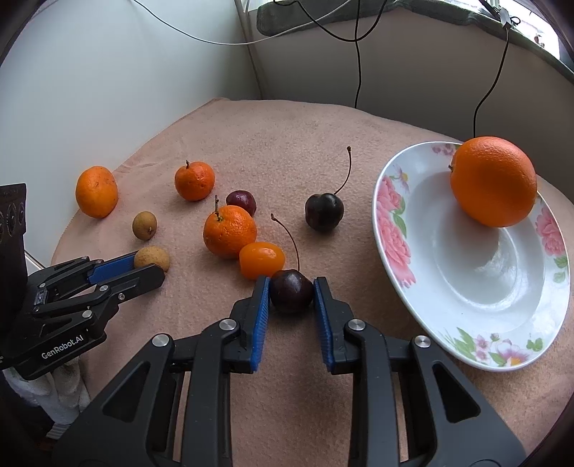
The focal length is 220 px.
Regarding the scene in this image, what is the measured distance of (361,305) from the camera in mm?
117

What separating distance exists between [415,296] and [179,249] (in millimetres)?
169

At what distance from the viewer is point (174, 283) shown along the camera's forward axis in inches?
5.76

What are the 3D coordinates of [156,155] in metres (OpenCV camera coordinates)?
(-0.210, -0.115, 0.293)

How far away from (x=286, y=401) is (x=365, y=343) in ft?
0.200

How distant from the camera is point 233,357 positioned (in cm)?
6.5

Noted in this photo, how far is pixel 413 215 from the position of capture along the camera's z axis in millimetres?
131

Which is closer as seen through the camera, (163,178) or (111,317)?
(111,317)

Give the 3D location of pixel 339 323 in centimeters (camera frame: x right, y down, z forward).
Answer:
(2.0, 3.8, 8.0)

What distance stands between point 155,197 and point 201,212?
8.4cm

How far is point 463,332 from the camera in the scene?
7.4cm

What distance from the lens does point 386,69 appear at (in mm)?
282

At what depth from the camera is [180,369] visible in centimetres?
6.2

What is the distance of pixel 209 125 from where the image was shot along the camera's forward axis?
12.28 inches

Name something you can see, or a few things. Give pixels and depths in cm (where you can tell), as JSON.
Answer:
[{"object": "dark cherry", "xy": [291, 291], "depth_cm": 10.9}, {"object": "orange", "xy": [493, 181]}, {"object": "plate", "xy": [391, 248], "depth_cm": 10.6}, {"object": "kumquat", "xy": [262, 259], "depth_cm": 13.0}, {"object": "mandarin", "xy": [230, 232], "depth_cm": 13.6}]

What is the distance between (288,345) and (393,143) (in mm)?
210

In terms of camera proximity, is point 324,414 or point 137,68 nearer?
point 324,414
